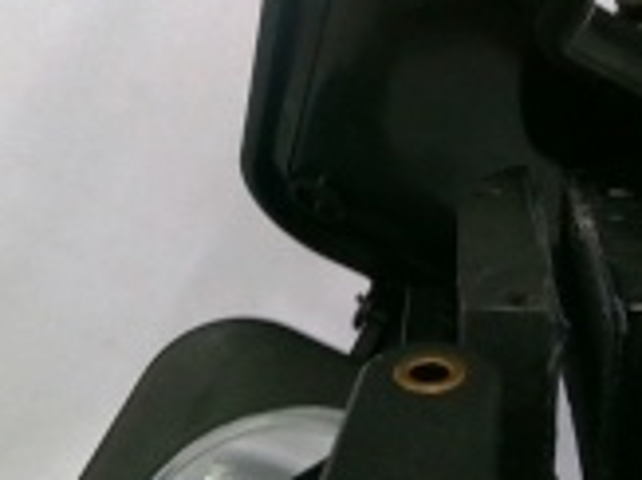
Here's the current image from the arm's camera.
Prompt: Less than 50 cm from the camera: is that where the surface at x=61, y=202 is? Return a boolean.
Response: true

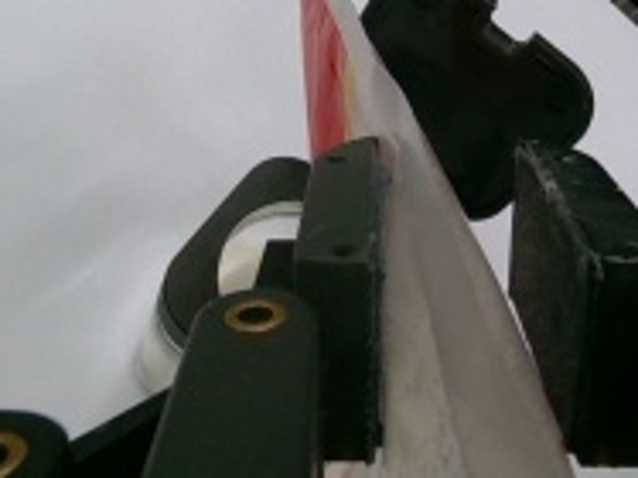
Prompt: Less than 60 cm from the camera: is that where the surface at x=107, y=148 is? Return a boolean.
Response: true

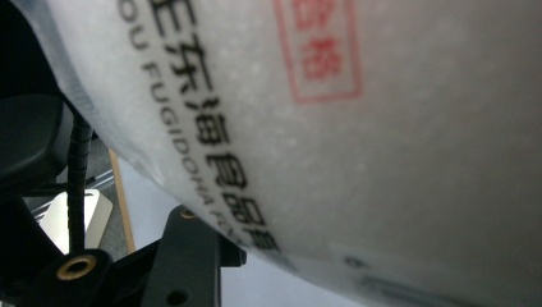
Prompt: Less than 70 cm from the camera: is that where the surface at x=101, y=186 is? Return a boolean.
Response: false

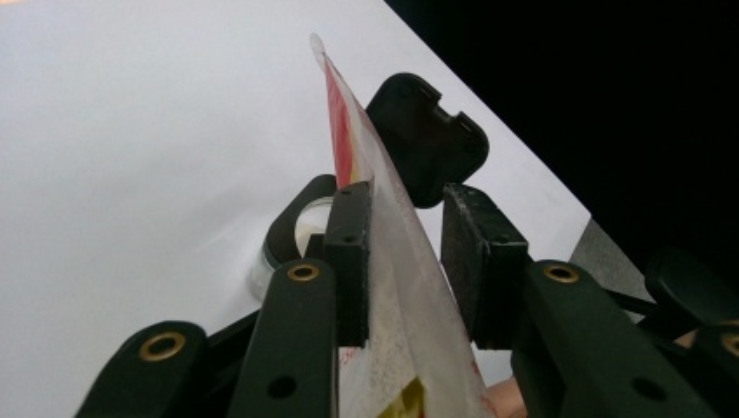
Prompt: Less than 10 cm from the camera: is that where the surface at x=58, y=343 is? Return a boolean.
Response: false

